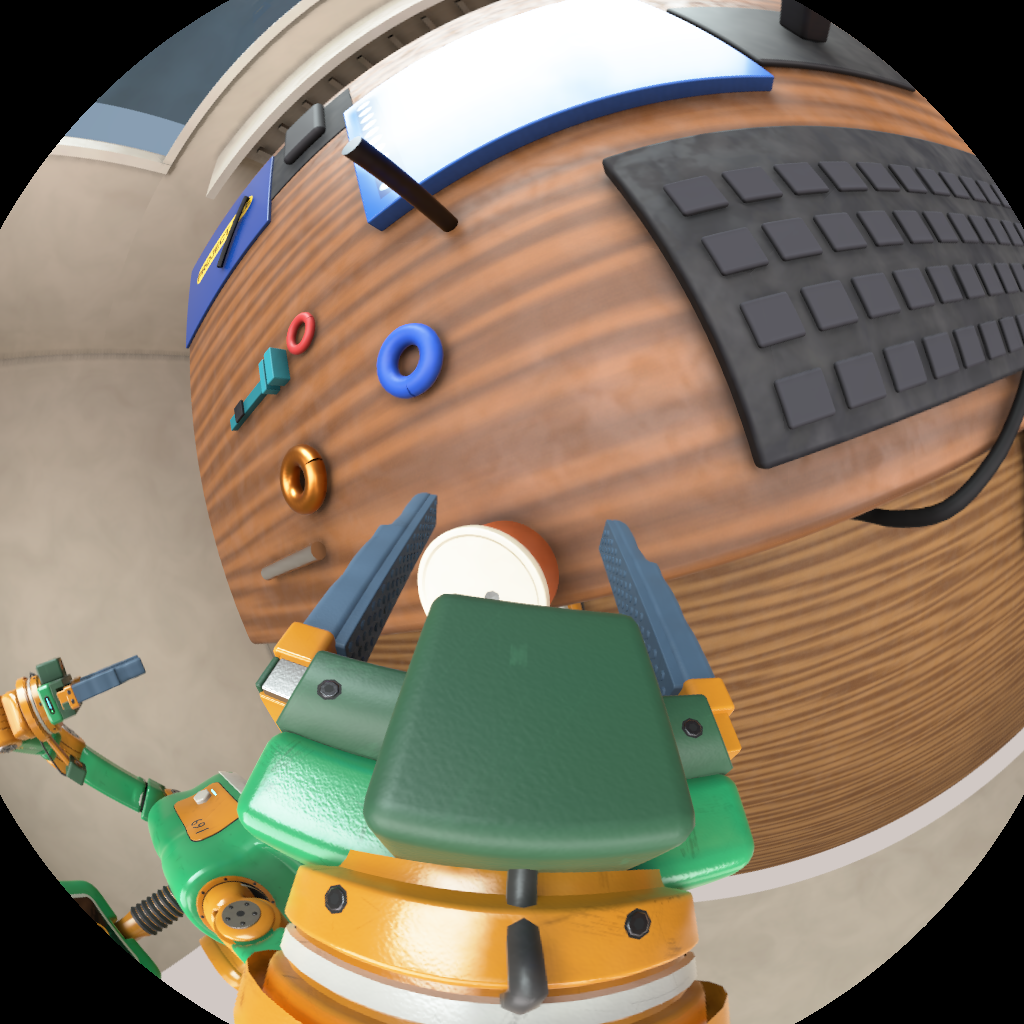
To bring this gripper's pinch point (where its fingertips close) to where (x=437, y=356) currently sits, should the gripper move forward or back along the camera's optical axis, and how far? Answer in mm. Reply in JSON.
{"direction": "forward", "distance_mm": 120}

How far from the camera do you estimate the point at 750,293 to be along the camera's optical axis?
0.179m

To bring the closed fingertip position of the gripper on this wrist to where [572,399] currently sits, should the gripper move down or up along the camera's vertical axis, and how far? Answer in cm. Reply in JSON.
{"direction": "up", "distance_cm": 9.5}

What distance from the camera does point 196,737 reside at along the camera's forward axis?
1142 mm

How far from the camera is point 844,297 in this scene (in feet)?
0.464

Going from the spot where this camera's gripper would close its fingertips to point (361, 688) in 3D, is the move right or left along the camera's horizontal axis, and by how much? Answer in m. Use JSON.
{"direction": "left", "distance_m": 0.031}

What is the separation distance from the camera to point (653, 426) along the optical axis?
0.817 feet

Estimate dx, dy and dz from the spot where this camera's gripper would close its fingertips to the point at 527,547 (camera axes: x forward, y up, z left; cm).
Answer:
(8.9, -2.1, -0.7)

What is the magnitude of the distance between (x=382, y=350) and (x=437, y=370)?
0.218 ft

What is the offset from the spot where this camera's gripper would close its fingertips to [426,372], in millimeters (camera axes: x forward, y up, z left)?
(122, 129, 80)

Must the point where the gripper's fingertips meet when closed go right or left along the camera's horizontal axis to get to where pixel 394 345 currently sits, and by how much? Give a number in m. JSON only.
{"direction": "left", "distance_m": 0.117}

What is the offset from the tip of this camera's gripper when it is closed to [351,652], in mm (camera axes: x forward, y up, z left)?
(-91, -30, 44)

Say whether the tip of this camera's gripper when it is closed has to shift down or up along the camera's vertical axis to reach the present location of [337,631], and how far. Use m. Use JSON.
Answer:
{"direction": "down", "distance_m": 0.024}

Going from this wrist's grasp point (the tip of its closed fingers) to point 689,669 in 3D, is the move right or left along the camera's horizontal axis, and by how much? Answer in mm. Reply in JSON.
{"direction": "right", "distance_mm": 43}

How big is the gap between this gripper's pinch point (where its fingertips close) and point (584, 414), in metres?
0.139

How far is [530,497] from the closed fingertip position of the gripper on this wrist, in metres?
0.129

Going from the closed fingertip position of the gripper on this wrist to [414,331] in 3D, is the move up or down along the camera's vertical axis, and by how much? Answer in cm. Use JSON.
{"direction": "up", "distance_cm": 17.1}

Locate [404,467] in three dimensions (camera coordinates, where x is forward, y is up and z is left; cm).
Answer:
(33.9, 4.4, 10.7)

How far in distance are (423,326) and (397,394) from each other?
0.225 feet
